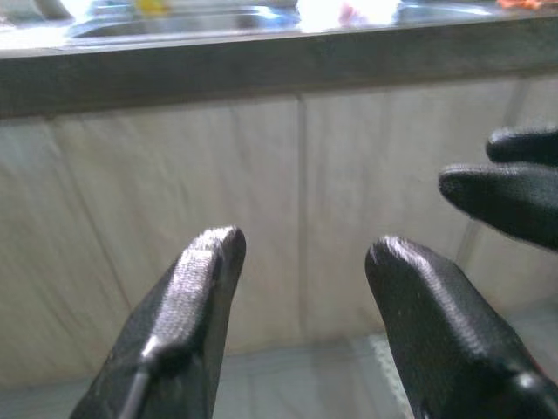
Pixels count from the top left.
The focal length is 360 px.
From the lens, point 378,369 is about 91 centimetres away.
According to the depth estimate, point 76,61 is 48 centimetres from the camera.
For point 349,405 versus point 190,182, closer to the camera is point 190,182.
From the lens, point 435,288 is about 7 centimetres away.
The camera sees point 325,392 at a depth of 88 centimetres.
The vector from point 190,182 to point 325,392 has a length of 62 centimetres.
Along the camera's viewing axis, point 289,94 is 56 centimetres out.
